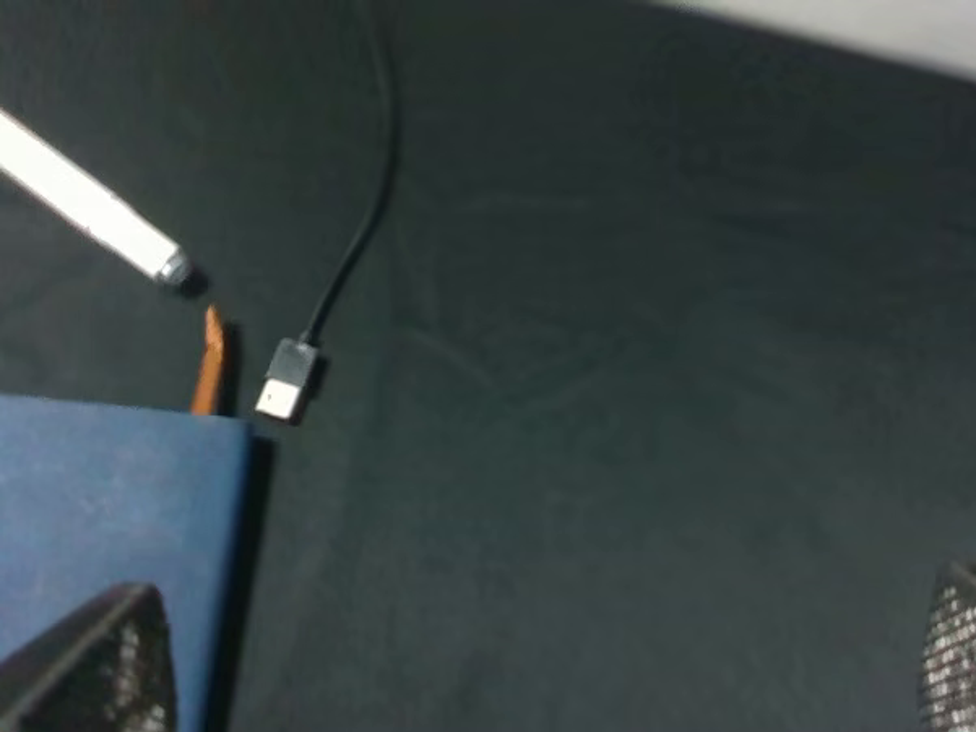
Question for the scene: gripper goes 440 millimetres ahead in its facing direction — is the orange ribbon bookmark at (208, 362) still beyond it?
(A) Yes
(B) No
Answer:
B
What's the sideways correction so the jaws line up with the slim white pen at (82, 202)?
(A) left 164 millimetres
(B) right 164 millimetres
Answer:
A
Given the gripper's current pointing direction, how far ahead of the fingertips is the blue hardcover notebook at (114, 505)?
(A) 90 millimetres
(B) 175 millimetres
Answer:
B
